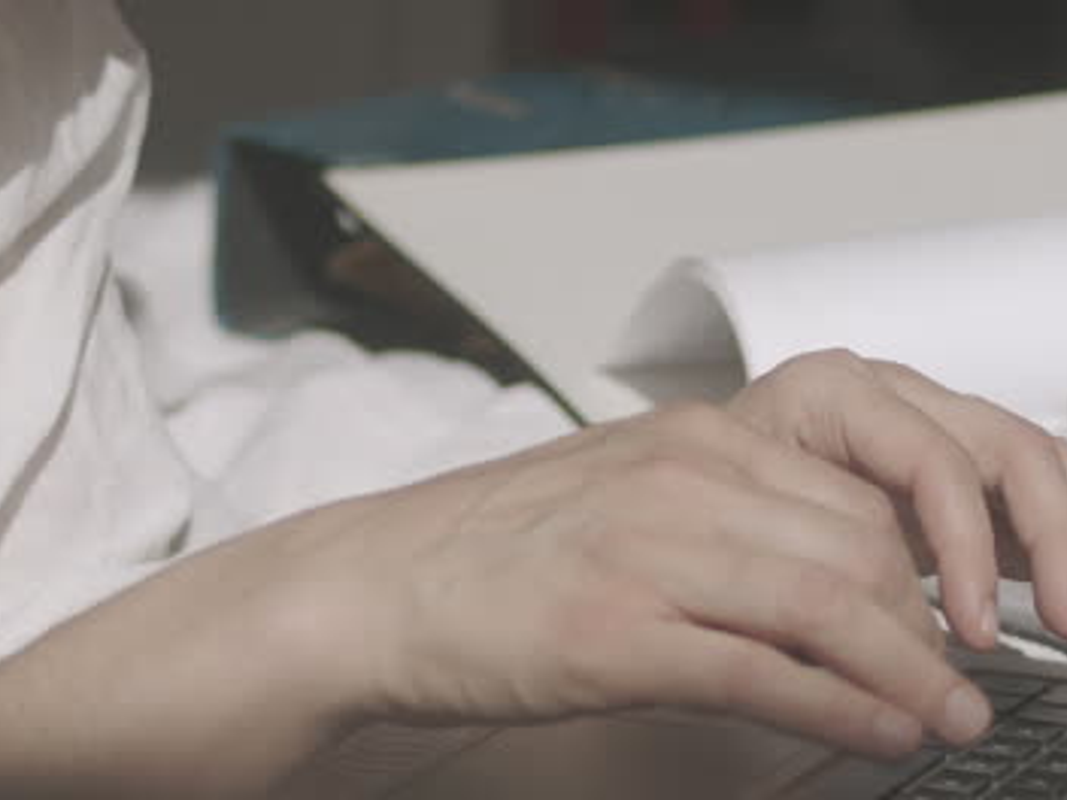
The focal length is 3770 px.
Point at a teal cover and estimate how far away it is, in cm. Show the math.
Location: (410, 134)
Edges: (222, 231), (865, 110)
Size in the image = sqrt((865 - 222)^2 + (231 - 110)^2) = 654 px
Real size ≈ 24.0 cm
Distance from the camera = focal length * real size / size in the image = 3770 * 24.0 / 654 = 138.3 cm
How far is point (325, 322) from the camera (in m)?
1.33
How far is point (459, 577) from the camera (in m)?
0.85
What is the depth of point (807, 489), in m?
0.85
